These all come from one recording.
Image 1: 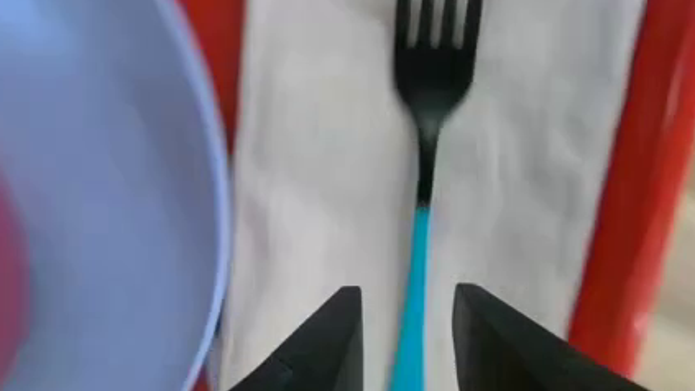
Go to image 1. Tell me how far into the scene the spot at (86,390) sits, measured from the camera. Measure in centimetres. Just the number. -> 20
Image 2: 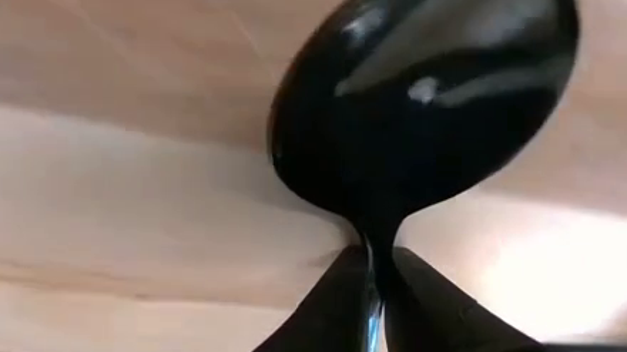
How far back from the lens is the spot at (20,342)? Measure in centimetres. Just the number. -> 13
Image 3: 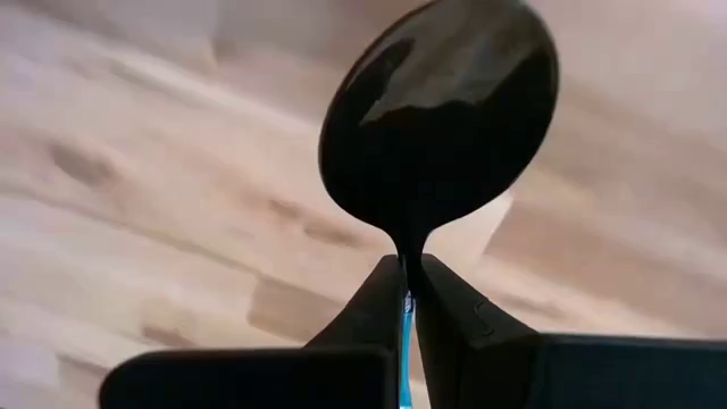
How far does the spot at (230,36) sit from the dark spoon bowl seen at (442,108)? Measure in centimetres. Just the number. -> 11
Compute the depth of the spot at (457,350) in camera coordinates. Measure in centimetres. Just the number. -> 6
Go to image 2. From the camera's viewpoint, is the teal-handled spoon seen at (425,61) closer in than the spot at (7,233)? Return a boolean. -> True
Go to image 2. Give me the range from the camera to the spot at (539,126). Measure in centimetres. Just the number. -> 9
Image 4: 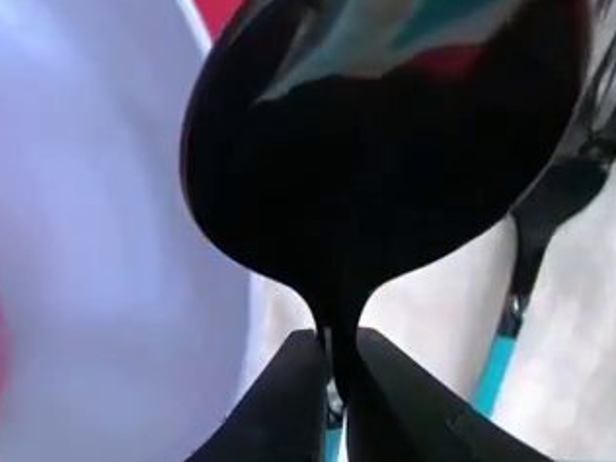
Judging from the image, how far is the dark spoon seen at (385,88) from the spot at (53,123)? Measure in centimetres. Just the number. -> 12
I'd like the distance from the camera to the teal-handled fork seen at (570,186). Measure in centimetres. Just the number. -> 15
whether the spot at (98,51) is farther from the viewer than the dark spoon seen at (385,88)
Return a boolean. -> True
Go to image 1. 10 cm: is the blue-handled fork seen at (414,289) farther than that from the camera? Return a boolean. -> True
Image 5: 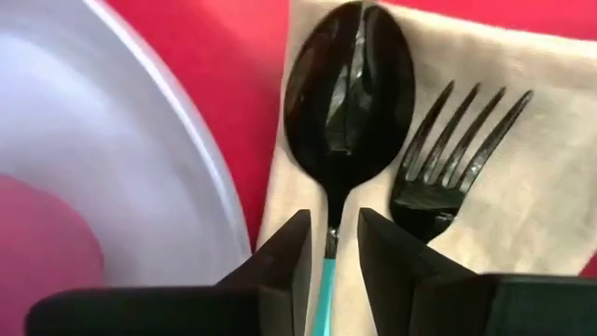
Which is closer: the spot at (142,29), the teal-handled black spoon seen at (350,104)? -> teal-handled black spoon seen at (350,104)
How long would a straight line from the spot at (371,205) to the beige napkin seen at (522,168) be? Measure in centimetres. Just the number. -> 6
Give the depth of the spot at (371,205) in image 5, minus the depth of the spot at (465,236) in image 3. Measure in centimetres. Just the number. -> -5
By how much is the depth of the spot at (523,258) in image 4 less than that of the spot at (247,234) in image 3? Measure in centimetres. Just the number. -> 3
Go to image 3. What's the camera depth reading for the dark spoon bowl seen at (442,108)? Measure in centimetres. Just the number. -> 9
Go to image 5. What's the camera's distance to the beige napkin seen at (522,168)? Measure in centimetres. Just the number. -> 11
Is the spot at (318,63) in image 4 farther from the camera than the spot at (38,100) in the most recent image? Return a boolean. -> False
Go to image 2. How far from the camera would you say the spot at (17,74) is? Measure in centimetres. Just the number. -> 7
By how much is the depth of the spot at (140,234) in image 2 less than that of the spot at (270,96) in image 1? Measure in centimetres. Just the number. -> 9
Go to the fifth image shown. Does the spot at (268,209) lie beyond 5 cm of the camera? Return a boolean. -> True
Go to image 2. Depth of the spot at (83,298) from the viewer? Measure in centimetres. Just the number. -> 12
